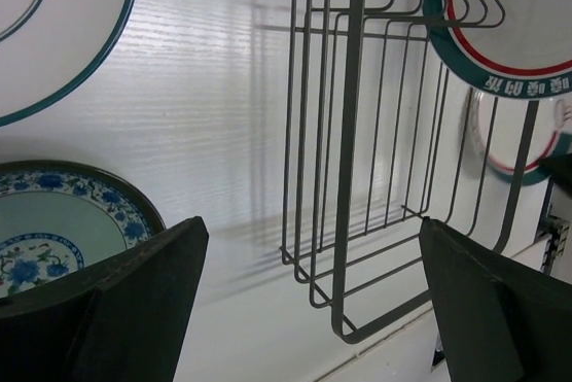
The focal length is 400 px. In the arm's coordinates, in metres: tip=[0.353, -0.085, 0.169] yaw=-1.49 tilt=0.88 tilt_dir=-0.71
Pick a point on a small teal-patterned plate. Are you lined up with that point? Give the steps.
Small teal-patterned plate: pixel (68, 215)
Spot straight below the gripper: (157, 149)
Offset right in the picture ≈ -0.057 m
Offset up in the picture ≈ -0.032 m
Picture right, in the arm's axes = (cos(yaw), sin(yaw)) = (cos(-1.49), sin(-1.49)) = (0.081, -0.997)
Picture up, in the arm's axes = (-sin(yaw), cos(yaw)) = (0.997, 0.081)
Move = offset right * picture right + offset up * picture up = -0.057 * (0.081, -0.997) + (-0.032) * (0.997, 0.081) = (-0.037, 0.054) m
Goal = tip + move = (0.353, -0.085) + (-0.037, 0.054) = (0.316, -0.031) m
Distance to move = sqrt((-0.037)^2 + 0.054^2) = 0.065 m
Lined up (within 0.02 m)? 0.065 >= 0.02, so no
